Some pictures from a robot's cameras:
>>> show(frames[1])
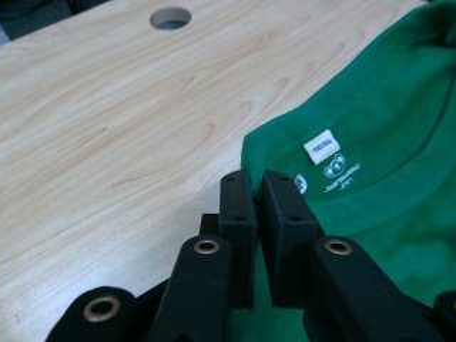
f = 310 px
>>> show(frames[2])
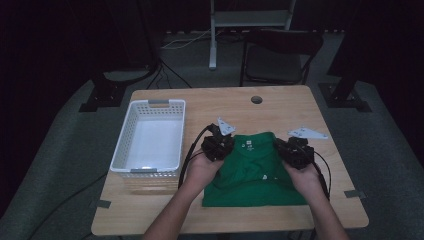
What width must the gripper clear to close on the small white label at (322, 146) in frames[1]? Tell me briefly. 1.4cm wide.
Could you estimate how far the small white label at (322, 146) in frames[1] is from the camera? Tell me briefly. Approximately 14.7cm.
